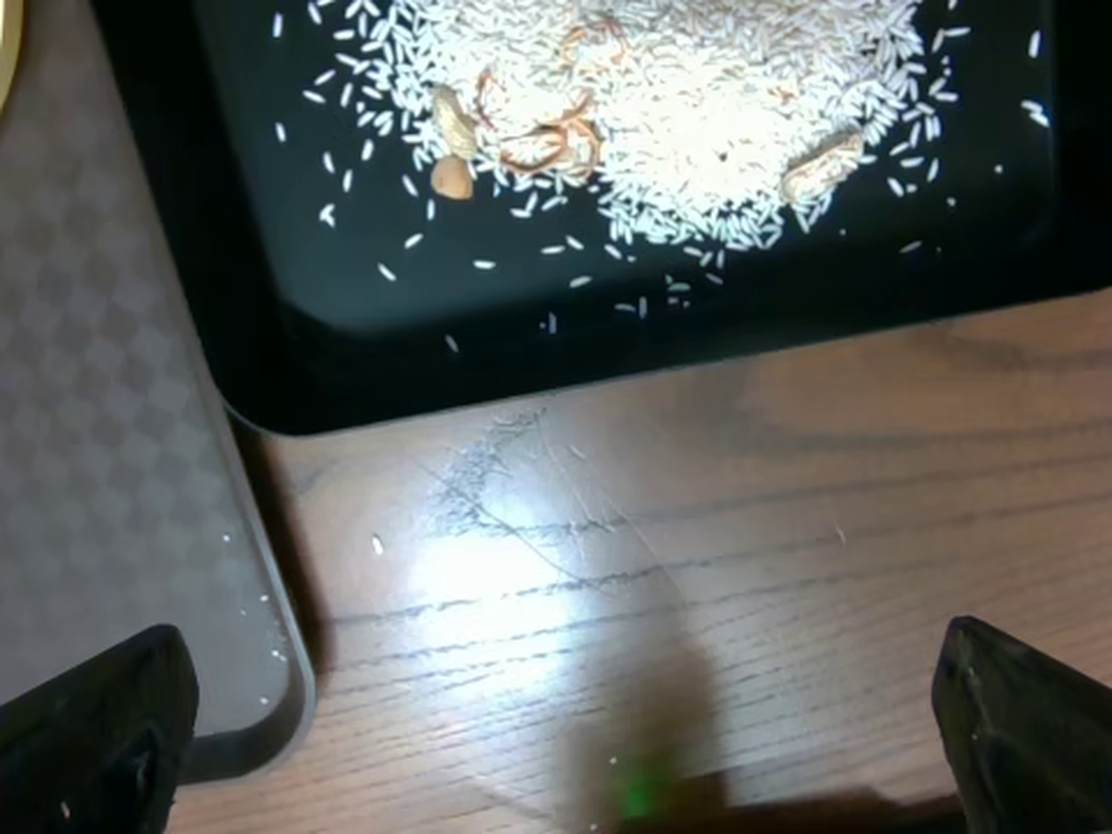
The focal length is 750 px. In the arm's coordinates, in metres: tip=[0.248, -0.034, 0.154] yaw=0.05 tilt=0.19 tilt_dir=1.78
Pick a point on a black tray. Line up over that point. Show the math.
Black tray: at (332, 357)
Spot straight below the gripper: (567, 397)
Gap right in the image ≈ -0.080 m
Gap up in the image ≈ 0.014 m
Image right, in the arm's axes = (cos(yaw), sin(yaw)) = (cos(0.05), sin(0.05)) = (0.999, 0.050)
Image up, in the arm's axes = (-sin(yaw), cos(yaw)) = (-0.050, 0.999)
Move = gap right * image right + gap up * image up = -0.080 * (0.999, 0.050) + 0.014 * (-0.050, 0.999) = (-0.081, 0.010) m
Goal = tip + move = (0.248, -0.034) + (-0.081, 0.010) = (0.167, -0.024) m
Distance to move = sqrt((-0.081)^2 + 0.010^2) = 0.082 m
Lined up already (within 0.02 m)? 0.082 >= 0.02, so no
